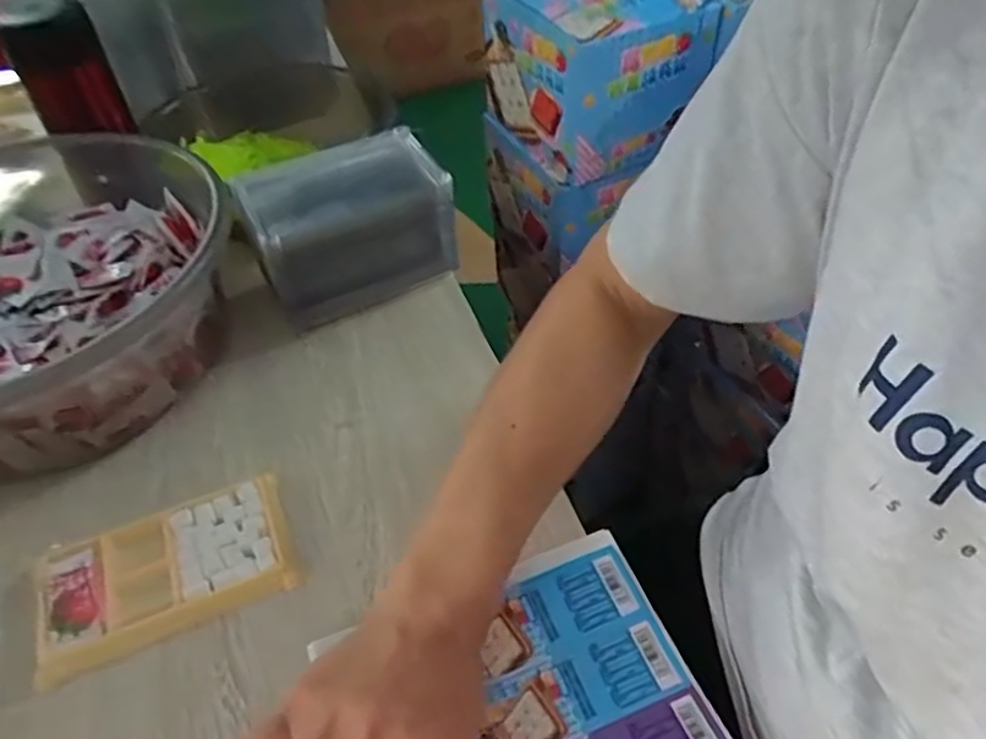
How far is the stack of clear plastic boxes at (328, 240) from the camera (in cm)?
53.0
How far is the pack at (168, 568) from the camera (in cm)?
39.1
